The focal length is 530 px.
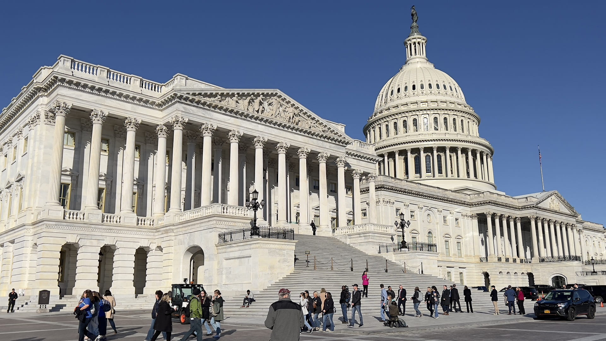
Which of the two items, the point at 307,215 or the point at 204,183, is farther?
the point at 307,215

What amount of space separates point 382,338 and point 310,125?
3682cm

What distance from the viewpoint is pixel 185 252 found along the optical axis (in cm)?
4084

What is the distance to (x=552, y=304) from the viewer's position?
28266mm

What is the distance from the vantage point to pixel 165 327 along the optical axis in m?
15.9

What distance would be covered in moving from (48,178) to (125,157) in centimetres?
620

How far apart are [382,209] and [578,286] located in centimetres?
2876

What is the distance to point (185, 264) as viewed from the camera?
41.1 metres

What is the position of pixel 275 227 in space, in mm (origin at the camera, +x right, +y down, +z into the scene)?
(-2465, 5085, 47625)

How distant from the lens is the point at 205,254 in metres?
38.9

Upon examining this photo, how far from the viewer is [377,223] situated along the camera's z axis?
7269 cm

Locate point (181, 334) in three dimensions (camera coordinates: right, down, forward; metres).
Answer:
(-4.87, 6.55, 21.31)

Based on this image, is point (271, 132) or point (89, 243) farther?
point (271, 132)

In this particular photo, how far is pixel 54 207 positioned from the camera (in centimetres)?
3853

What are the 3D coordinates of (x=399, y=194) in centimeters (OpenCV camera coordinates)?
(1404, 347, 7769)

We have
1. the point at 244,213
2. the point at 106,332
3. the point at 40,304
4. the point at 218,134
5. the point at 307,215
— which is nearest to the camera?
the point at 106,332

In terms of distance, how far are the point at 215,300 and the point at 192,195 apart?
88.8 ft

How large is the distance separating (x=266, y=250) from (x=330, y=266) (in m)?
8.17

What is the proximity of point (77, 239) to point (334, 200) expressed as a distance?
32214mm

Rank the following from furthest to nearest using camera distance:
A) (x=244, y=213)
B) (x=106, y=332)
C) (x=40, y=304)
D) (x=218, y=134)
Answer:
(x=218, y=134)
(x=244, y=213)
(x=40, y=304)
(x=106, y=332)

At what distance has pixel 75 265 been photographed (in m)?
41.3

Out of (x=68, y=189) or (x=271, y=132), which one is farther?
(x=271, y=132)

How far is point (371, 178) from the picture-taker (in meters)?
63.6
